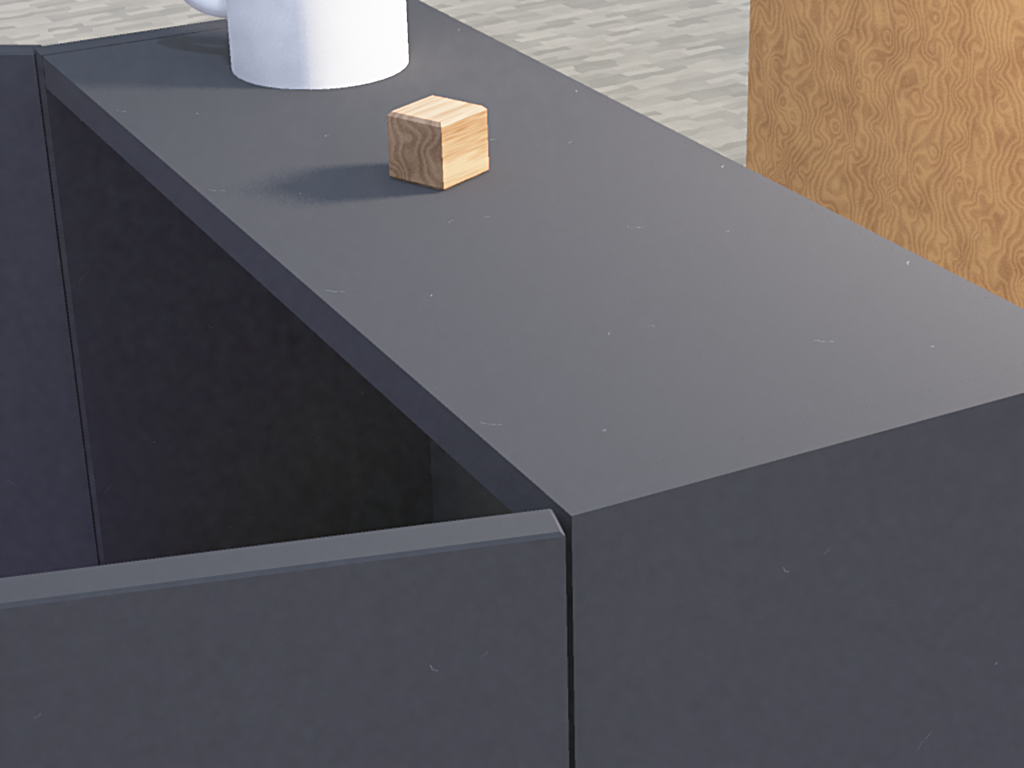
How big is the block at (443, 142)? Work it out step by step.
Physical span ≈ 3.6 cm
Edges: (388, 145), (487, 141)
Span in pixels = √((487 - 388)² + (145 - 141)²) = 99 px
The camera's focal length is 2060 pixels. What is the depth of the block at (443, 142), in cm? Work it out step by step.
Distance = focal length · physical span / span in pixels = 2060 · 3.6 / 99 = 74.9 cm
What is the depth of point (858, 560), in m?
0.568
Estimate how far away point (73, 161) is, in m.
0.935
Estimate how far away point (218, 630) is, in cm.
50.0
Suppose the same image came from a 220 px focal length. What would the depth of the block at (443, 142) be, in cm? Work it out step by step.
Distance = focal length · physical span / span in pixels = 220 · 3.6 / 99 = 8.0 cm
